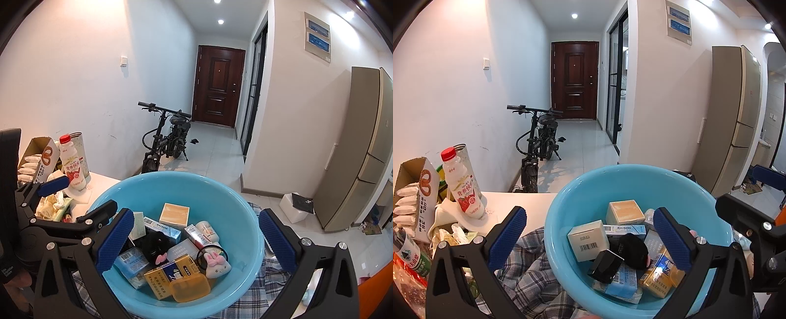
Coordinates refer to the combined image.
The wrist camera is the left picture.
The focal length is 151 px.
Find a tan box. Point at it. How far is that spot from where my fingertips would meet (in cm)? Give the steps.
Where the fingertips would meet: at (198, 207), depth ≈ 12.9 cm
Tan box: at (173, 214), depth ≈ 30.6 cm
Ahead = object depth − fingertip depth = 30.6 − 12.9 = 17.7 cm
Right of the fingertips ≈ -4.8 cm
Down from the fingertips ≈ 6.7 cm
Straight-line distance = √(ahead² + right² + down²) = √(17.7² + (-4.8)² + 6.7²) = 19.5 cm
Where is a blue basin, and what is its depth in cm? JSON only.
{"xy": [228, 196], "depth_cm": 30.2}
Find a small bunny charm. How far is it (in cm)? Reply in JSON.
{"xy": [217, 265], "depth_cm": 20.4}
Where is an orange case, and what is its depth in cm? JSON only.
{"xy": [190, 287], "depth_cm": 17.4}
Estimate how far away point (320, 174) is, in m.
1.29
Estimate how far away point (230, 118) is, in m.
3.74
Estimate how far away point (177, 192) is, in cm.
34.8
